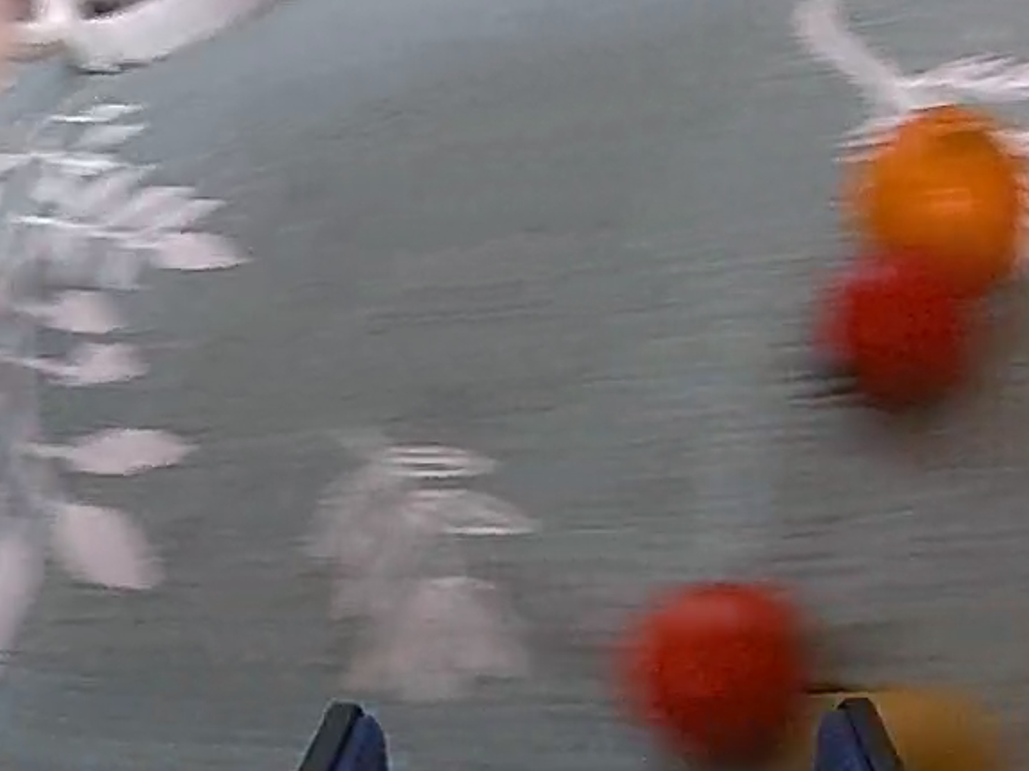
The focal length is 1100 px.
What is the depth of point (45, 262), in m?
0.351
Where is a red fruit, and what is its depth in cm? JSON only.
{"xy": [714, 659], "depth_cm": 15.4}
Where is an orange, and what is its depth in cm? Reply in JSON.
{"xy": [943, 190], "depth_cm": 20.3}
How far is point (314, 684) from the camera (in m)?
0.193
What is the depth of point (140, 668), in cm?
20.7
